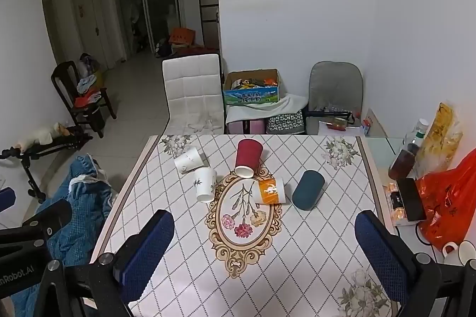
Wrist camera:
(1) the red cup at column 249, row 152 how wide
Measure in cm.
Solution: Looks like 8.0 cm.
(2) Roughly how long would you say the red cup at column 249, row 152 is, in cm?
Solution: Probably 14.0 cm.
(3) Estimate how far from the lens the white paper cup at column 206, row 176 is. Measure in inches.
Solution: That's 26.6 in.
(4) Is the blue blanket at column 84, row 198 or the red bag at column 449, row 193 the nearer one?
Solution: Closer: the red bag
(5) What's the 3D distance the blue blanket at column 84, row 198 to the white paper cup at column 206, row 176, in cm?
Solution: Close to 83.1 cm.
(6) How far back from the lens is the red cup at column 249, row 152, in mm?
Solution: Its depth is about 748 mm.
